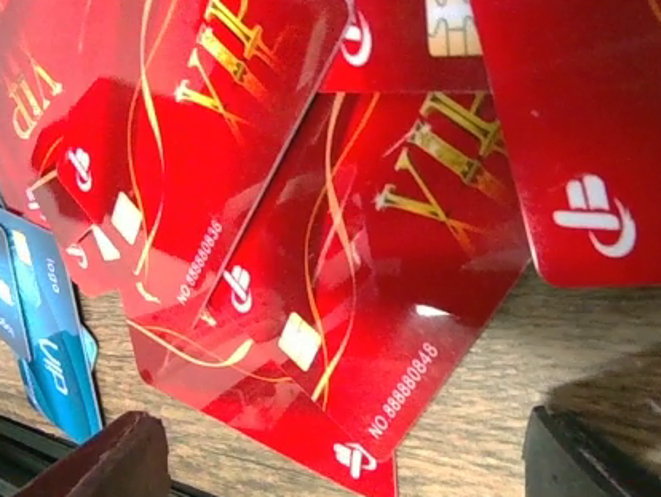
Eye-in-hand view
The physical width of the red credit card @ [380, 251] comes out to 4.4 centimetres.
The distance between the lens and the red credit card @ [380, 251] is 10.3 centimetres.
